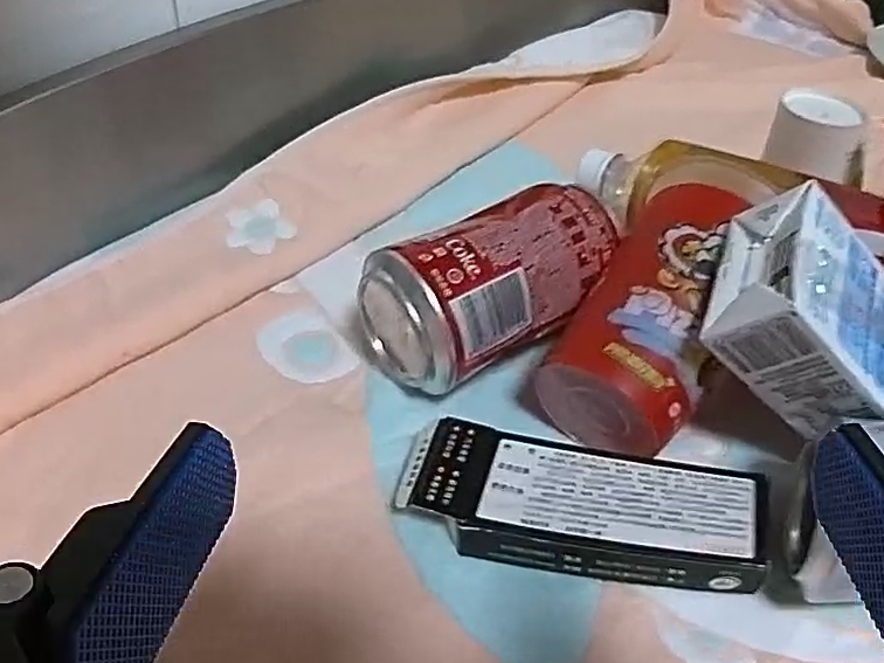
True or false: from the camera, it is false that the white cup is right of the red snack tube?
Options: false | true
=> false
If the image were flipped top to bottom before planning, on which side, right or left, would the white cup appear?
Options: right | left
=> right
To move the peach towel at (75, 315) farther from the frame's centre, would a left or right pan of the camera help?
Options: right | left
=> right
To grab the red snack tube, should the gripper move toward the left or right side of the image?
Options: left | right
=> right
